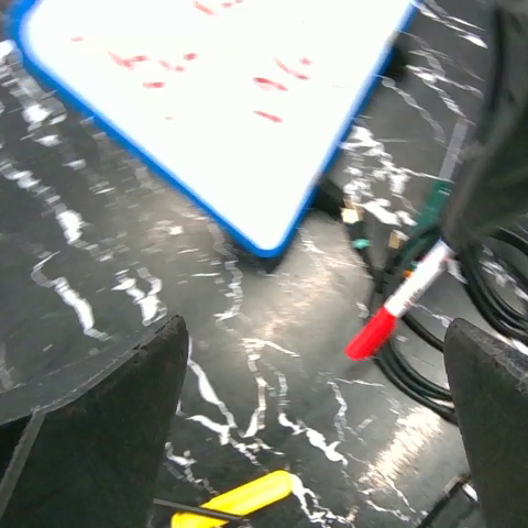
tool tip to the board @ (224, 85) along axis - 18.9 centimetres.
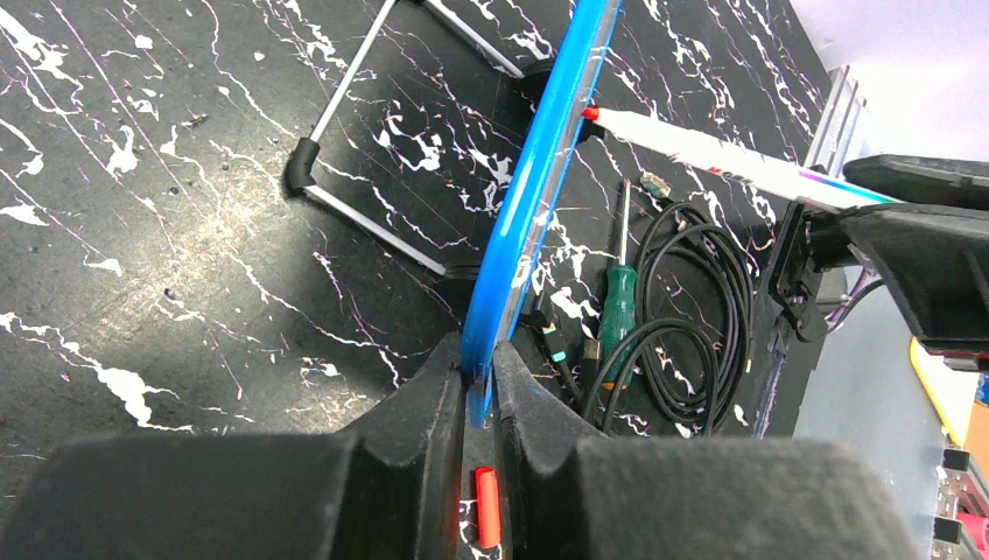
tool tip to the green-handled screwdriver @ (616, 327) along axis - 11.9 centimetres.
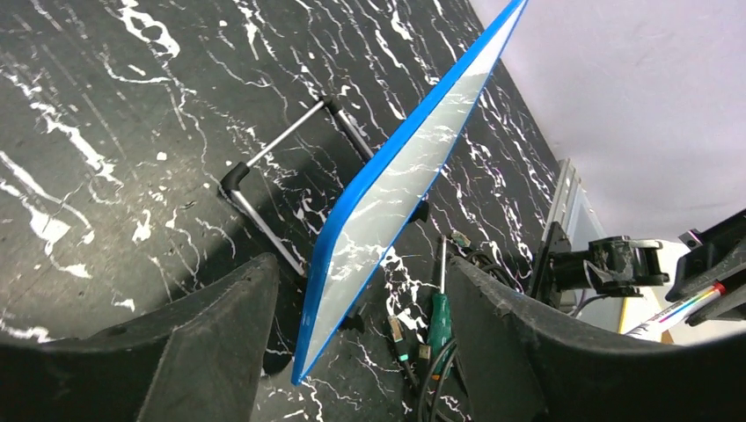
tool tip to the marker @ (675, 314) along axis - 2.9 centimetres.
